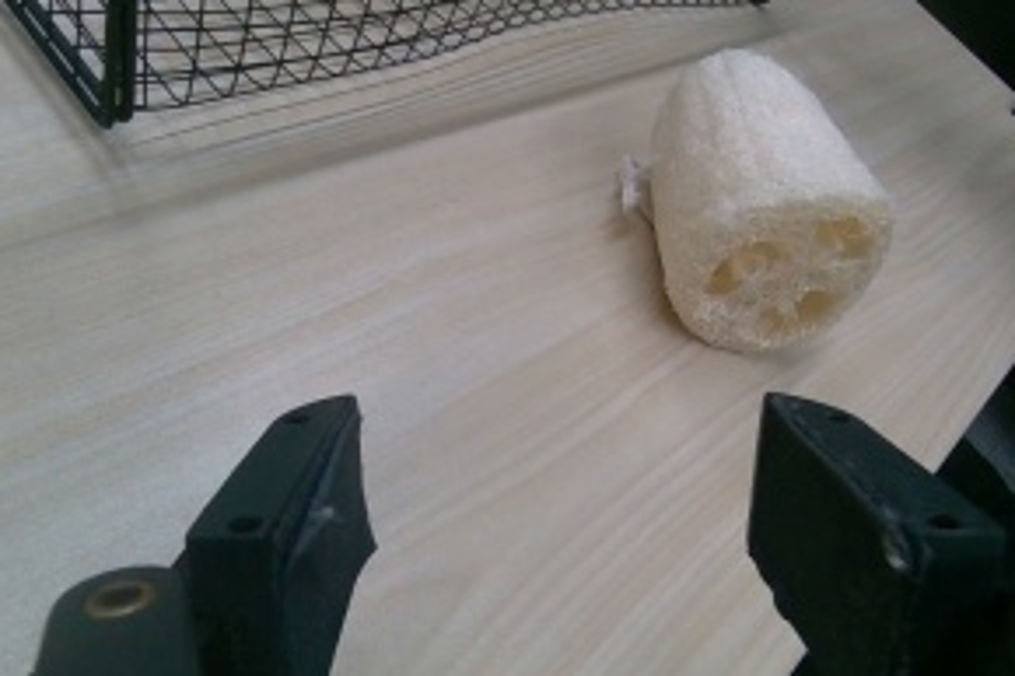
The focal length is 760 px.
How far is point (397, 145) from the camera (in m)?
0.239
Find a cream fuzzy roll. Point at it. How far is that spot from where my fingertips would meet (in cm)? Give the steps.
Where the fingertips would meet: at (551, 453), depth ~ 11.4 cm
Cream fuzzy roll: at (771, 208), depth ~ 20.3 cm
Ahead = object depth - fingertip depth = 20.3 - 11.4 = 8.9 cm
Right of the fingertips ~ 6.7 cm
Down from the fingertips ~ -6.0 cm
Distance = sqrt(ahead**2 + right**2 + down**2) = sqrt(8.9**2 + 6.7**2 + (-6.0)**2) = 12.7 cm
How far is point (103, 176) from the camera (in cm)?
18.9
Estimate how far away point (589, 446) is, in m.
0.208
